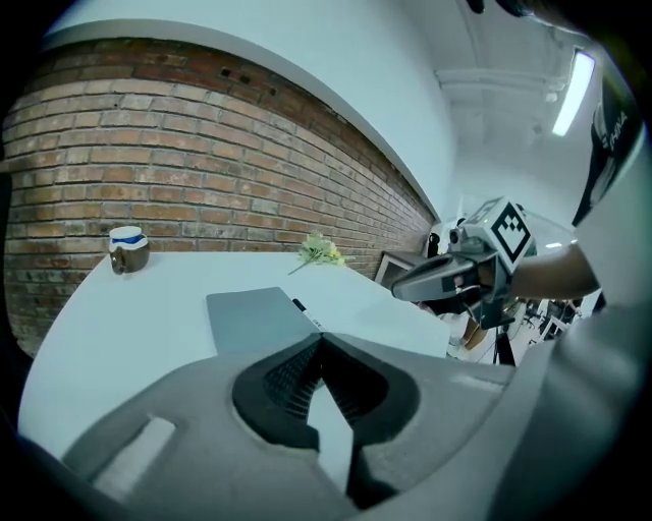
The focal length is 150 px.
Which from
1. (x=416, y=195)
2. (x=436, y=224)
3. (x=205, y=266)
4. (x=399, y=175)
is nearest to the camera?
(x=205, y=266)

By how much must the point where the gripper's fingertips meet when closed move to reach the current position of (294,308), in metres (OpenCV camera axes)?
(-0.060, 0.044, 0.174)

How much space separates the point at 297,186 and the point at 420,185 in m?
1.172

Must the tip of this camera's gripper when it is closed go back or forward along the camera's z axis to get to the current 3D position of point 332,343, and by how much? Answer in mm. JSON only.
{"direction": "back", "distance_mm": 19}

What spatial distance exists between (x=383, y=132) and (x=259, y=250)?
0.894m

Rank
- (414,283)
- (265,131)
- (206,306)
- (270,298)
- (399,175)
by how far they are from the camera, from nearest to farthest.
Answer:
(414,283) → (206,306) → (270,298) → (265,131) → (399,175)

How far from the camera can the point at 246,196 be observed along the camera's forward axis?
0.535 meters

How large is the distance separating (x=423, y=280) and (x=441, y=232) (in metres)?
3.086

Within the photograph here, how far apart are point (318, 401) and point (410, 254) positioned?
1924 mm

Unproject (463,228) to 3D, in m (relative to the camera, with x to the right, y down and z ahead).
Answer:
(0.192, -0.040, 0.165)

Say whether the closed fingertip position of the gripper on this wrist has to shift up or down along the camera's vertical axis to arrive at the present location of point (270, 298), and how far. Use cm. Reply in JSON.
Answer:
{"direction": "down", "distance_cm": 2.8}

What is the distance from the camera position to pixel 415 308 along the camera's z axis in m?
0.422

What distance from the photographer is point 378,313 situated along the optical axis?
1.167 ft

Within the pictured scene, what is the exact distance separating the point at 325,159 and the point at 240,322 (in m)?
0.766

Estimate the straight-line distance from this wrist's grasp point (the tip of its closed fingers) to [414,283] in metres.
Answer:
0.118

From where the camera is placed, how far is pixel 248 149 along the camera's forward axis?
46.6cm

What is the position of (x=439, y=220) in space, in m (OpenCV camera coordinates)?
(2.046, -0.660, 2.270)

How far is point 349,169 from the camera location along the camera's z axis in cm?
80.4

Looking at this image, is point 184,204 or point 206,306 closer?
point 206,306

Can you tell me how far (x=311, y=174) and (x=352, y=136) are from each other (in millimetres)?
365

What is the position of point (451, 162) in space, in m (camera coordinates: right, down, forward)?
(2.009, -1.491, 1.737)

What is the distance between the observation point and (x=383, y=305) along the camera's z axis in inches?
15.68

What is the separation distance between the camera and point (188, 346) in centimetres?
14.7

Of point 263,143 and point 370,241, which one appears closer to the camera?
point 263,143

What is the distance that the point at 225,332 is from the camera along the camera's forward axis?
0.188 meters

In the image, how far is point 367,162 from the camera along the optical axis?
2.835 ft
